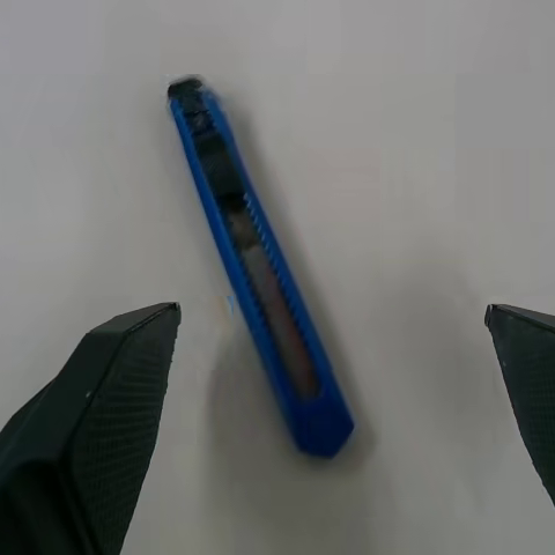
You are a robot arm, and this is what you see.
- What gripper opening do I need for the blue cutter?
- 1.6cm.
